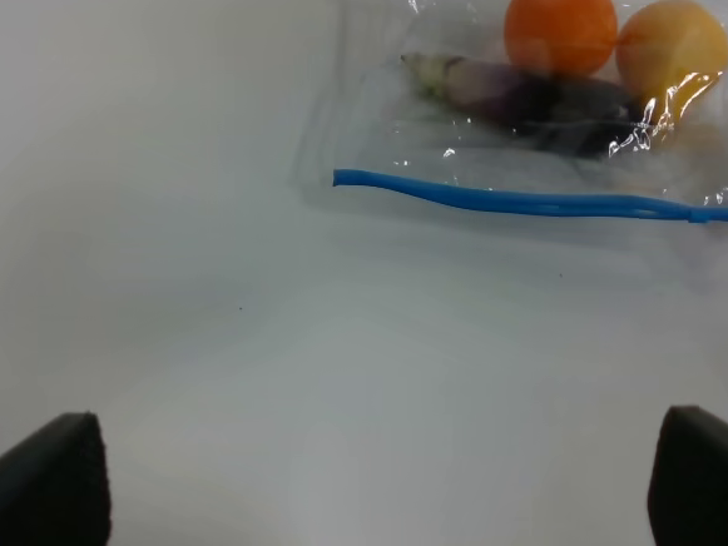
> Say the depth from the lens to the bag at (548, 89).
0.504m.
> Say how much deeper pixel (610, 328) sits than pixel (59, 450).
0.337m.
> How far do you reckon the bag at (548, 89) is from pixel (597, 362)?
0.186m.
